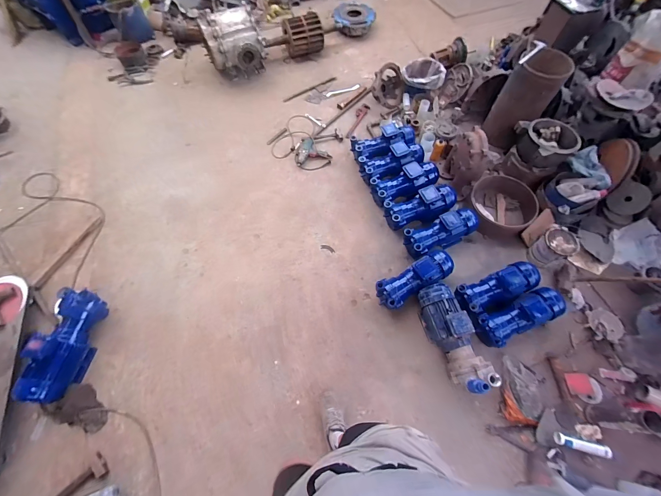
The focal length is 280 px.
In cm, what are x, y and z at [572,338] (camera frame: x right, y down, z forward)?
(144.7, 54.3, 167.2)

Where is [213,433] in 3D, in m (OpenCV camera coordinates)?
(-0.596, 0.948, 1.429)

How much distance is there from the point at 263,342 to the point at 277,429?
1.461ft

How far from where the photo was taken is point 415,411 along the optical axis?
145.4cm

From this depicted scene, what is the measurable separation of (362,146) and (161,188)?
5.078ft

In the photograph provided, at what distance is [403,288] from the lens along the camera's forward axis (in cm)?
159.6

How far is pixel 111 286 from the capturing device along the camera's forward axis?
5.655 ft

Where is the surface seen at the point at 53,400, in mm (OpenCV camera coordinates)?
(-1429, 786, 1446)

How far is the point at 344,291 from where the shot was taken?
1761 millimetres

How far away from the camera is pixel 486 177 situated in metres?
2.175

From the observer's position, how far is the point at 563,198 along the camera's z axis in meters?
1.976

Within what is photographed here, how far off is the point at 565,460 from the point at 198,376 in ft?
6.209

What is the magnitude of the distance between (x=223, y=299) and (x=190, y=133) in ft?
5.171

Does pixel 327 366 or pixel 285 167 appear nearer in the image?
pixel 327 366

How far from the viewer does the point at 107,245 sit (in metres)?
1.893

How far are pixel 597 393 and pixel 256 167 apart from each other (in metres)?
2.555

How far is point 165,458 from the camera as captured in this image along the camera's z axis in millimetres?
1361

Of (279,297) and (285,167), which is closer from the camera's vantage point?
(279,297)

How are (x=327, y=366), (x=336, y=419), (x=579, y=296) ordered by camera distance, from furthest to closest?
(x=579, y=296) → (x=327, y=366) → (x=336, y=419)

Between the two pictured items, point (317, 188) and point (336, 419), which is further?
point (317, 188)

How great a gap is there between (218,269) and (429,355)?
4.533ft

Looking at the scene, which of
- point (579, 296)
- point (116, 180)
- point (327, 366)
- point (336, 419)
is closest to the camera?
point (336, 419)

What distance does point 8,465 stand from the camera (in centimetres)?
135.8
